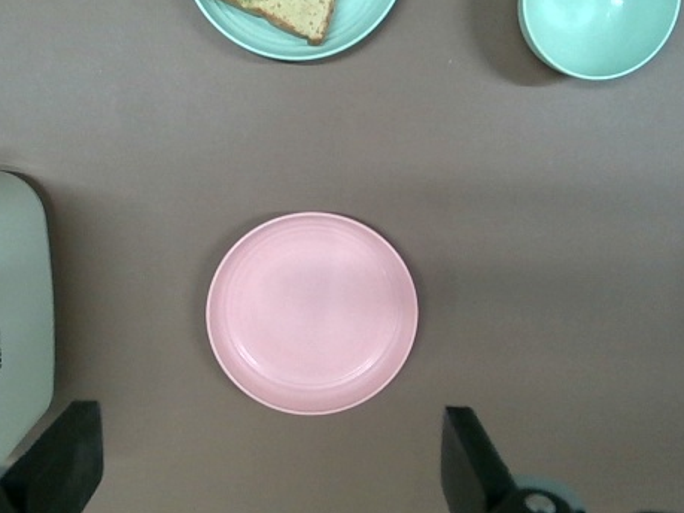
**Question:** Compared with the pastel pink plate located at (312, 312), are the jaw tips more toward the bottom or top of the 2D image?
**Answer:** bottom

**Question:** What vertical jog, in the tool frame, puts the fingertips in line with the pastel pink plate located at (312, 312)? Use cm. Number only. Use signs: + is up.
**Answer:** -6.4

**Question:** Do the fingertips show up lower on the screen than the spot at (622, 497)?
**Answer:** no

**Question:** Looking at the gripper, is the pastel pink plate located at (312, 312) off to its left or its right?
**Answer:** right

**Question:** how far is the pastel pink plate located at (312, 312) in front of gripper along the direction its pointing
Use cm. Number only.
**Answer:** 39.3

